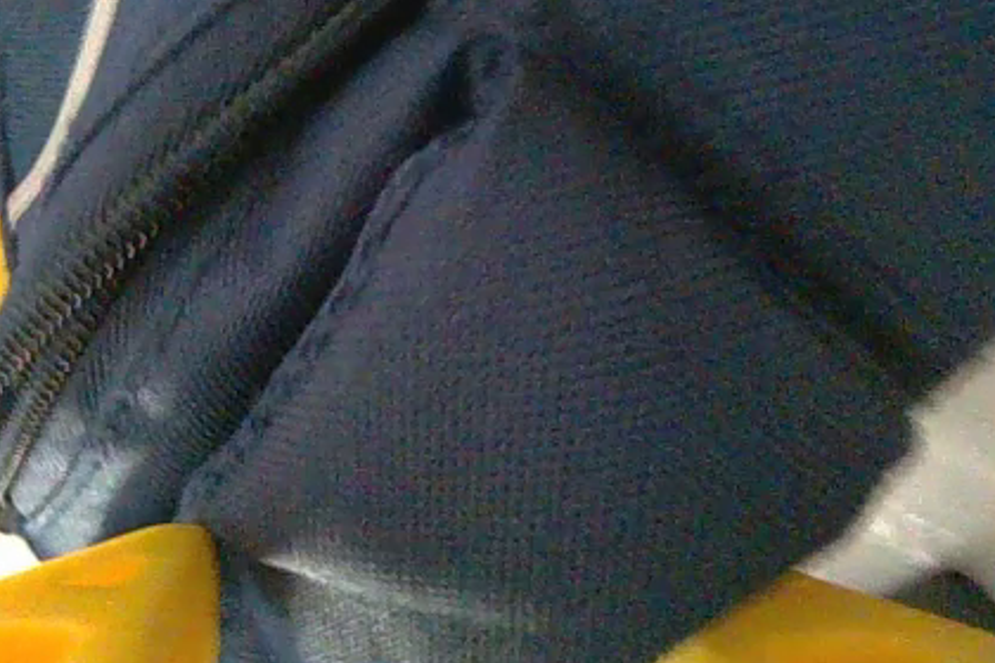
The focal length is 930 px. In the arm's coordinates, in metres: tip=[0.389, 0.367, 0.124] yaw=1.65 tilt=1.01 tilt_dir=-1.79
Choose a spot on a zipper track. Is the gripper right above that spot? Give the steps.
Zipper track: at (43, 344)
Spot straight below the gripper: (418, 571)
Offset right in the image ~ -0.034 m
Offset up in the image ~ 0.019 m
Image right, in the arm's axes = (cos(yaw), sin(yaw)) = (cos(1.65), sin(1.65)) = (-0.079, 0.997)
Image up, in the arm's axes = (-sin(yaw), cos(yaw)) = (-0.997, -0.079)
Move = offset right * image right + offset up * image up = -0.034 * (-0.079, 0.997) + 0.019 * (-0.997, -0.079) = (-0.016, -0.035) m
Target = tip + move = (0.389, 0.367) + (-0.016, -0.035) = (0.373, 0.332) m
Length of the move = sqrt((-0.016)**2 + (-0.035)**2) = 0.038 m
Lined up (within 0.02 m)? 0.038 >= 0.02, so no
